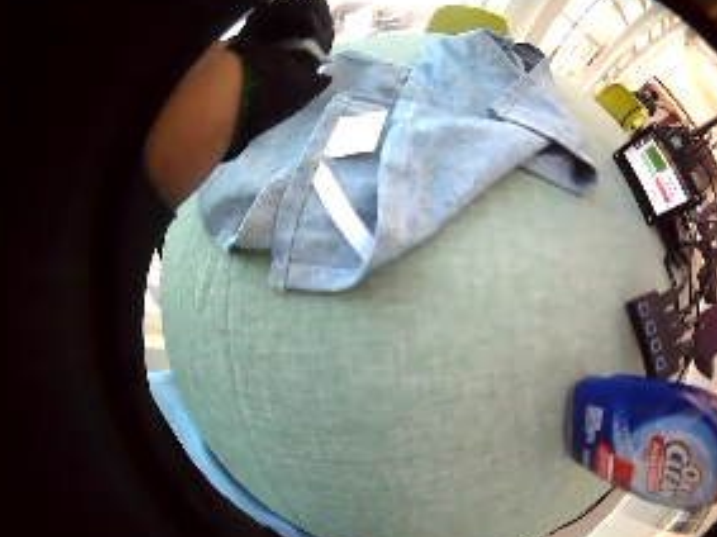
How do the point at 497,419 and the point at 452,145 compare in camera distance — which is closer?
the point at 497,419

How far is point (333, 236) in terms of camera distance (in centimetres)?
13.3

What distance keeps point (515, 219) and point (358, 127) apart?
142 mm

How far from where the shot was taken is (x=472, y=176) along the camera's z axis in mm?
111

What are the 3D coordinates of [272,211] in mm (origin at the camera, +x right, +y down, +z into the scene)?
(-66, -40, 146)

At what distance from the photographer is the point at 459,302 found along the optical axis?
0.110m

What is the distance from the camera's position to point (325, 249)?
134 millimetres

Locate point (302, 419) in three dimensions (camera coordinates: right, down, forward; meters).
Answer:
(-0.047, 0.095, 0.115)

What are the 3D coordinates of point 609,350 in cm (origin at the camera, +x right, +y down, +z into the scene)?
(19.4, 7.4, 6.8)

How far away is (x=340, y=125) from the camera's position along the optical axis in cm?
15.0

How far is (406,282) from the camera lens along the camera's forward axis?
12.1cm

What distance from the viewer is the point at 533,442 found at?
0.234 feet

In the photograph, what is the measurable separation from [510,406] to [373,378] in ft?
0.291

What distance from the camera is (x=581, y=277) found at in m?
0.091

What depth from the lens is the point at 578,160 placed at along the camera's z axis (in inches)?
3.84

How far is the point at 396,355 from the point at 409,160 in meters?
0.119

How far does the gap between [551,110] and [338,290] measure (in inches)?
10.50
